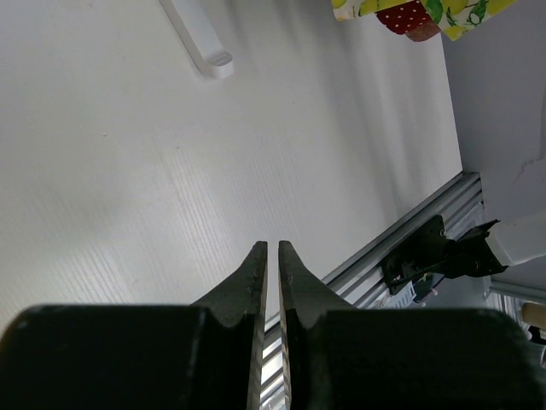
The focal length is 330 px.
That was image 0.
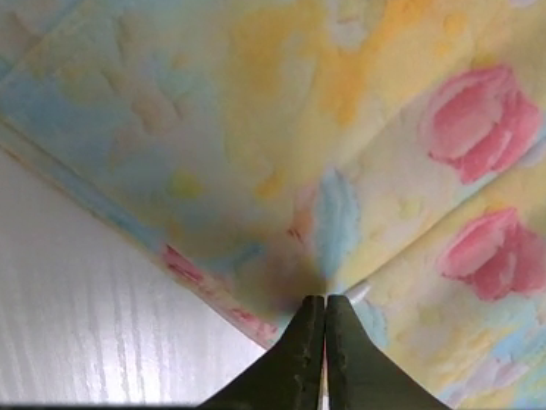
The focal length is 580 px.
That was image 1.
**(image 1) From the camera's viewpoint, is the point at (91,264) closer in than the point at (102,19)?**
nope

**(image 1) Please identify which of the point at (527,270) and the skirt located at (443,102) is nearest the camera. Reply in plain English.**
That's the skirt located at (443,102).

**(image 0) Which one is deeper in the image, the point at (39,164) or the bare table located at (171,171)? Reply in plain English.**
the bare table located at (171,171)

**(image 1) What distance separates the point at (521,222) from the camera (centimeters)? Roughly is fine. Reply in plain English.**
Close to 16 cm.

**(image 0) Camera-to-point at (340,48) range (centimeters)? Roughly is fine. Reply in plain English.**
Estimated at 48 cm.

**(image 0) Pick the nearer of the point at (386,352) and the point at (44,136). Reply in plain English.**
The point at (386,352) is the nearer one.

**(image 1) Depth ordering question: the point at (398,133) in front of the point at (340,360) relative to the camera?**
nope

